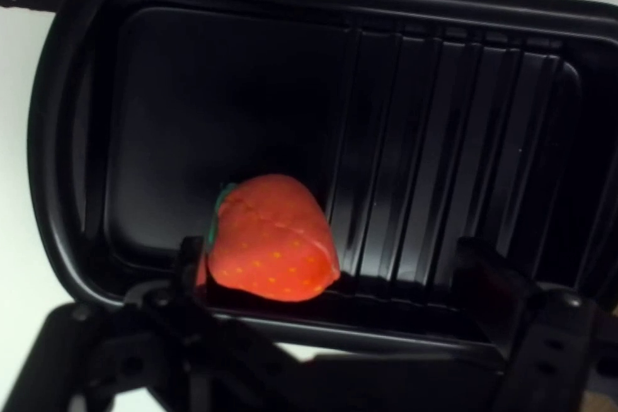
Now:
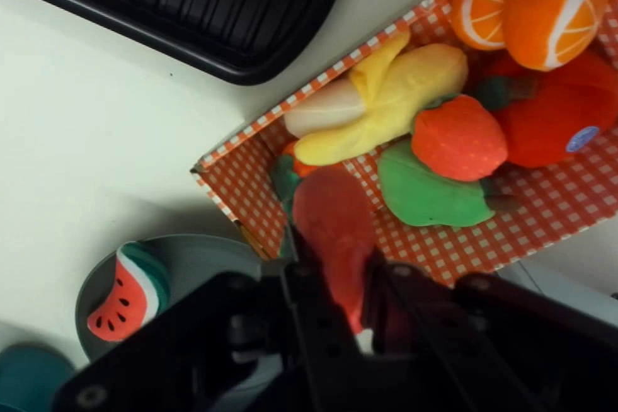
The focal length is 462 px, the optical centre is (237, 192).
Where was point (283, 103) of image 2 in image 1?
out of view
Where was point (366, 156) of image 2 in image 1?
out of view
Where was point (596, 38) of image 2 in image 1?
out of view
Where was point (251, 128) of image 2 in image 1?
out of view
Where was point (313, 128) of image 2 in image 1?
out of view
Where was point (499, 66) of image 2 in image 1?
out of view
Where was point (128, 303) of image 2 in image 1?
out of view
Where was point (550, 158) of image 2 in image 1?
out of view
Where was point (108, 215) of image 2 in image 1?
out of view
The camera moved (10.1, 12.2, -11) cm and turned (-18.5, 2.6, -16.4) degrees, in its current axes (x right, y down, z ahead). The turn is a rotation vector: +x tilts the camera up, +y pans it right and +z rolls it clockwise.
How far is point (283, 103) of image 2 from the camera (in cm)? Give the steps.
Same point in image 1: out of view, so can't triangulate
Estimated depth ≈ 27.0 cm
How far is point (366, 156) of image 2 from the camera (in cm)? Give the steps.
Same point in image 1: out of view, so can't triangulate
Estimated depth ≈ 37.5 cm
